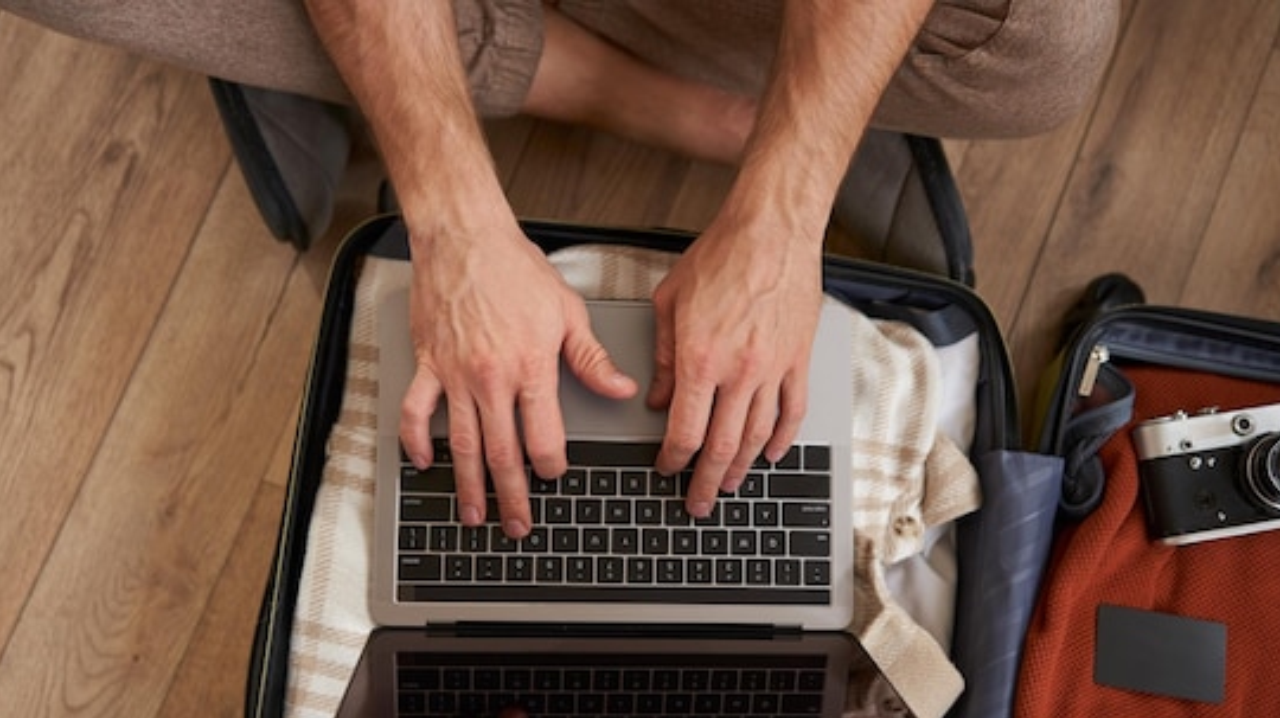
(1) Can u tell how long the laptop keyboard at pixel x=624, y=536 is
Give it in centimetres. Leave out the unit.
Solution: 27.2
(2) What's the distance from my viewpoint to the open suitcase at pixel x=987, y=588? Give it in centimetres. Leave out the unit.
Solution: 125.6
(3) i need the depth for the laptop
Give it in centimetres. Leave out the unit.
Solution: 118.6
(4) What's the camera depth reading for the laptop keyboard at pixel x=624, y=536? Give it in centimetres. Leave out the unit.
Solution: 118.8
